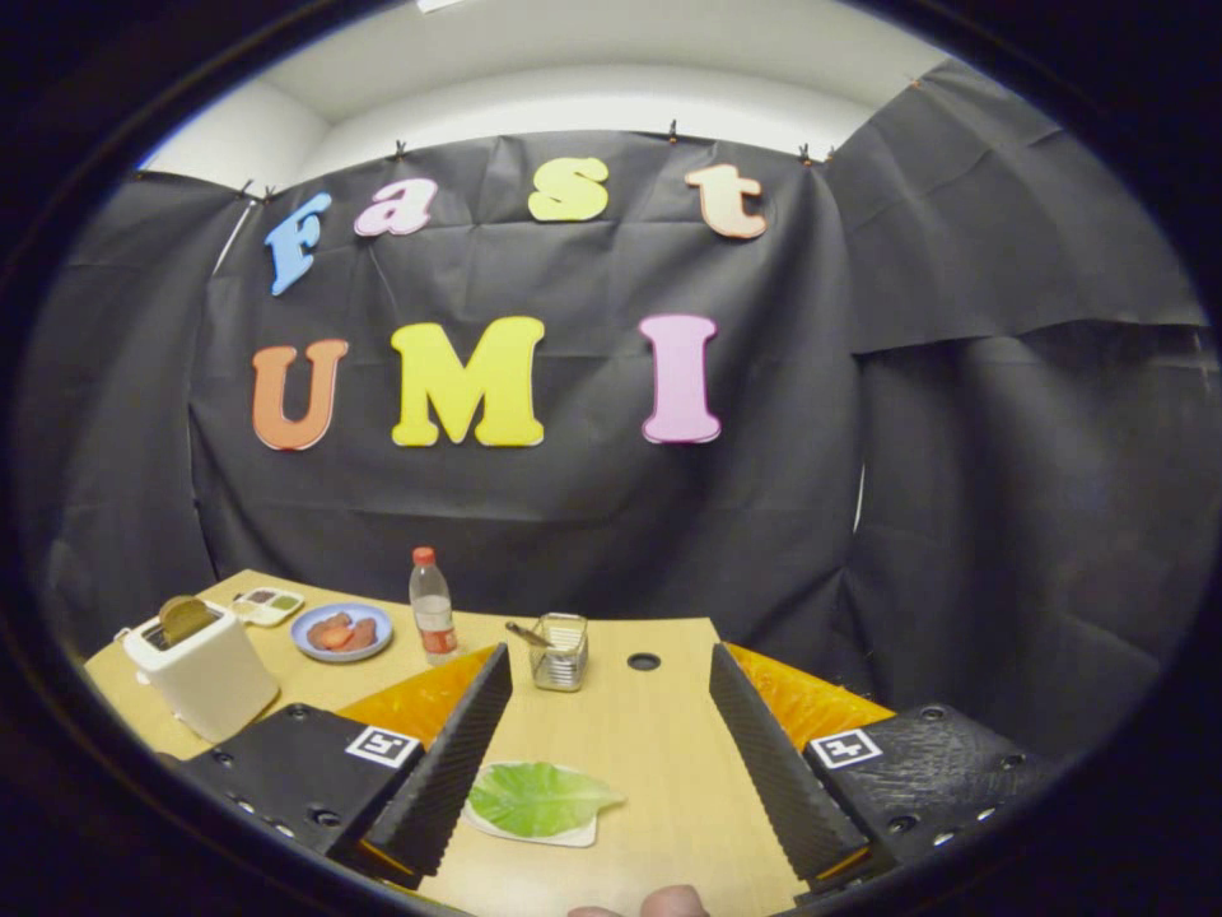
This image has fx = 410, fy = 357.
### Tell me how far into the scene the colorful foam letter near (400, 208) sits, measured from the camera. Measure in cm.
75.1

